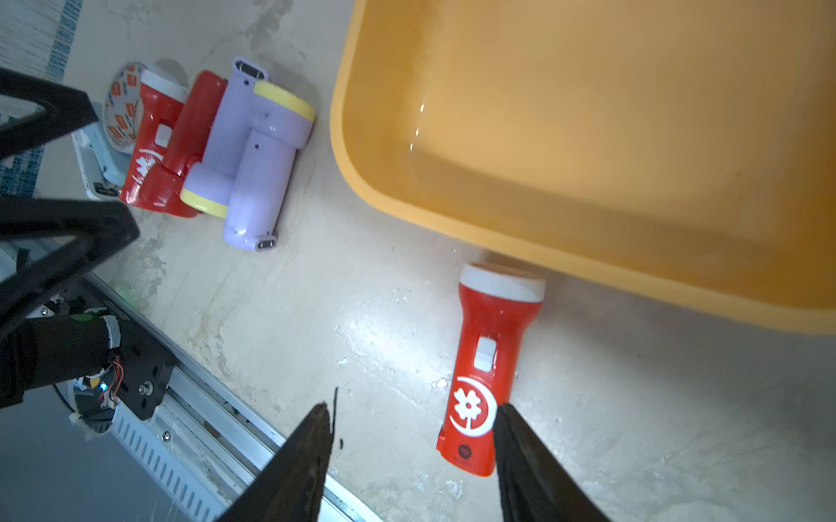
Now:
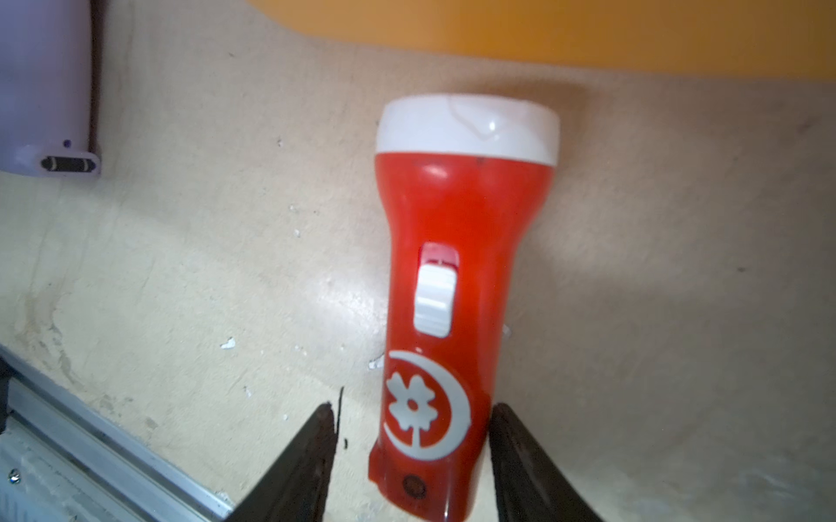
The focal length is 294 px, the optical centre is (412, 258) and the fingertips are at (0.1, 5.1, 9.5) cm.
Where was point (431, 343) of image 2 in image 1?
[481, 374]
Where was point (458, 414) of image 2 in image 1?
[491, 412]
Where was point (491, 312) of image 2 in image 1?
[511, 363]
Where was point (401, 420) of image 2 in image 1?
[461, 414]
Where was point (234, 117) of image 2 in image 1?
[367, 231]
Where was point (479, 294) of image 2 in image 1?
[506, 354]
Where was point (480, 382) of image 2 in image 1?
[503, 396]
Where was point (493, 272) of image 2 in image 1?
[514, 345]
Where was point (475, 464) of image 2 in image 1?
[494, 441]
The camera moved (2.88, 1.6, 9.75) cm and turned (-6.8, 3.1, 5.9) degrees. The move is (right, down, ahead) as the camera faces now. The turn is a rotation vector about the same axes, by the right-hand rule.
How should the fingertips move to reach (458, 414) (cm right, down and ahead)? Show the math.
In image 1: (491, 412)
Lens distortion: small, but non-square pixels can throw off triangulation
Depth by eye ~ 8.1 cm
Right of the camera ~ 1.3 cm
Down from the camera ~ 4.0 cm
From the fingertips = (right, down, depth) - fingertips = (1.3, 4.0, 8.1) - (0.1, 5.1, 9.5) = (1.2, -1.1, -1.4) cm
Between the fingers? maybe
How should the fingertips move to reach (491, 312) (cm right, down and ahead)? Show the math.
In image 1: (511, 363)
Lens distortion: small
Without the rotation = (511, 363) rotated by (6.8, -3.1, -5.9) degrees = (499, 314)
Shift in x = 499 - 491 = 8 px, too small to triangulate
Depth by eye ~ 7.9 cm
Right of the camera ~ 2.1 cm
Down from the camera ~ 1.3 cm
From the fingertips = (right, down, depth) - fingertips = (2.1, 1.3, 7.9) - (0.1, 5.1, 9.5) = (2.0, -3.8, -1.6) cm
Between the fingers? no
